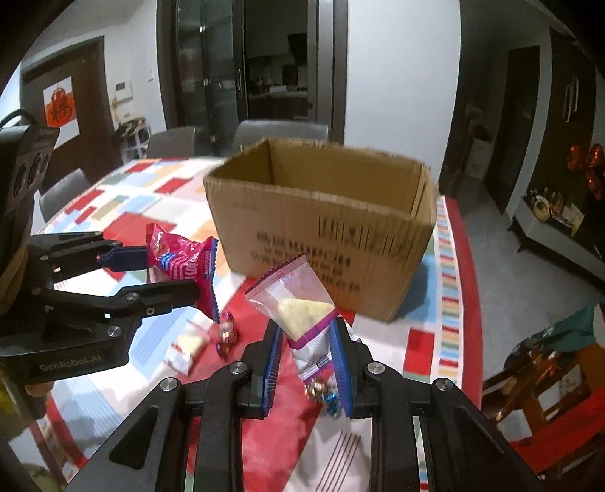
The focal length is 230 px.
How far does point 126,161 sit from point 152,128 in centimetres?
43.6

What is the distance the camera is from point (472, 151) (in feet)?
7.77

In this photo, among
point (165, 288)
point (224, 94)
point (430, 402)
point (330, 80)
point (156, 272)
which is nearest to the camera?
point (430, 402)

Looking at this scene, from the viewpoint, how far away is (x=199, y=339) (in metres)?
0.24

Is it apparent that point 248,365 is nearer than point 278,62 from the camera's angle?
Yes

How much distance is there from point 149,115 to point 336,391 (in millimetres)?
2486

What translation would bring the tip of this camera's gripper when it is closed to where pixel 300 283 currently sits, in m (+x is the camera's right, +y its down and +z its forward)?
(-0.004, -0.024, 0.000)

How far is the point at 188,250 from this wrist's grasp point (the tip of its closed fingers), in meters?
0.09

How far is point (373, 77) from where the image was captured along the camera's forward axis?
0.91 meters

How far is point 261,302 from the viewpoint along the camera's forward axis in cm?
12.0

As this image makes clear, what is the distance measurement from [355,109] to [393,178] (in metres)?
1.09

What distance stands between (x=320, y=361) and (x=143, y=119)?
2544 mm

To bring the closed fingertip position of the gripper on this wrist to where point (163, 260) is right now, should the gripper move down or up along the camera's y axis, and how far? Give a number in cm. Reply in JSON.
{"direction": "up", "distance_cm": 3.6}

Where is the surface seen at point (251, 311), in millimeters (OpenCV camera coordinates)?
(-68, 63, 282)

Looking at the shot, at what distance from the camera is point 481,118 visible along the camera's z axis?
2.12 m

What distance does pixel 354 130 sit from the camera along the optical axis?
116.7cm

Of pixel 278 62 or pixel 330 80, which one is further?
pixel 278 62

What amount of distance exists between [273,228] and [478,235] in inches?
81.66

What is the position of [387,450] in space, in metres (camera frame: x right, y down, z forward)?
(0.021, 0.049, 0.042)

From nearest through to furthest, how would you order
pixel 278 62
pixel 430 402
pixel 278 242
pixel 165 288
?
pixel 430 402
pixel 165 288
pixel 278 242
pixel 278 62

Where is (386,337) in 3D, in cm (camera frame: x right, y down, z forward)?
(9.4, 9.0, 25.3)

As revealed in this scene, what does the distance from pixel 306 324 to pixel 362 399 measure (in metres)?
0.06

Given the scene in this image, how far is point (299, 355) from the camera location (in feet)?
0.37

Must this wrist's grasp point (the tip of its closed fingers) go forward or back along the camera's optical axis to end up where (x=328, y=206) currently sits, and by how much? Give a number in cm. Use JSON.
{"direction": "forward", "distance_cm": 5.4}

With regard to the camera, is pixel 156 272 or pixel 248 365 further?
pixel 156 272

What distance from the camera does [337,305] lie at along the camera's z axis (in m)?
0.28

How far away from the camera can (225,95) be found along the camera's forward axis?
1349 millimetres
